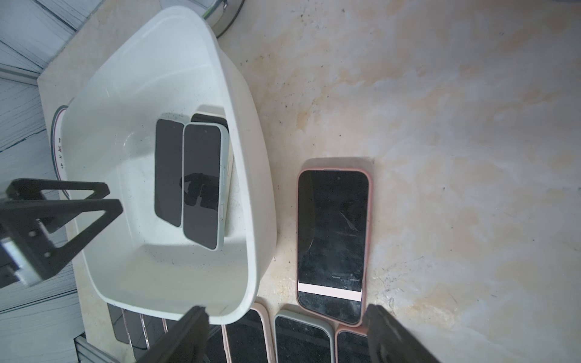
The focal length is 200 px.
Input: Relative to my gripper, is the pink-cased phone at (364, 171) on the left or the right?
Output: Right
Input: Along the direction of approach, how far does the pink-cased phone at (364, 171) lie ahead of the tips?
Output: 10.9 cm
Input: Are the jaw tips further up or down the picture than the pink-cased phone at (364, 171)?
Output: Down
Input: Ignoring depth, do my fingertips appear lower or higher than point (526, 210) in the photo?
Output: Lower
